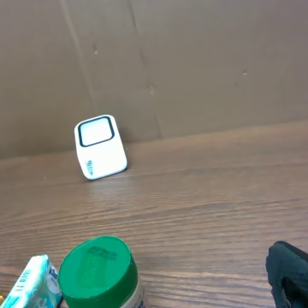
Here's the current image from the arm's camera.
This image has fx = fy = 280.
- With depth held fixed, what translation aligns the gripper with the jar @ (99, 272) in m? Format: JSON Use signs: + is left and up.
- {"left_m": 0.030, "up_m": -0.113}
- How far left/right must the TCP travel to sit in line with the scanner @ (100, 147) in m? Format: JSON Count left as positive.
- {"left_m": 0.070}
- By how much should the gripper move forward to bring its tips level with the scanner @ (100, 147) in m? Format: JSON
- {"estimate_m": 0.421}
